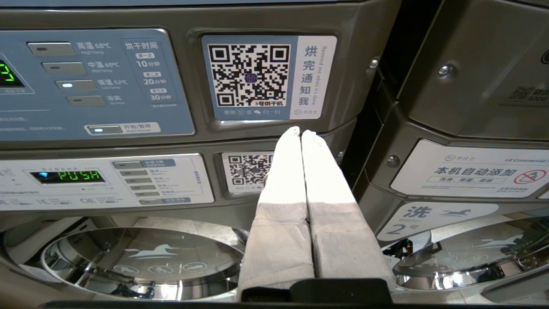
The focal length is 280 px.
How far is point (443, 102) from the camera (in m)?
0.270
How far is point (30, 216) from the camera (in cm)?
36.9
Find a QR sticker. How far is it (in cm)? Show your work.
Location: (250, 65)
Edges: (212, 75), (288, 75)
Apparent span = 288 - 212 = 76 px
Real span ≈ 6.0 cm
Distance = focal length * real span / apparent span = 280 * 6.0 / 76 = 22.1 cm
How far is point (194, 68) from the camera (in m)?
0.216
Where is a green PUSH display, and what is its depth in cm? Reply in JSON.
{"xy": [14, 82], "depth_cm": 21.1}
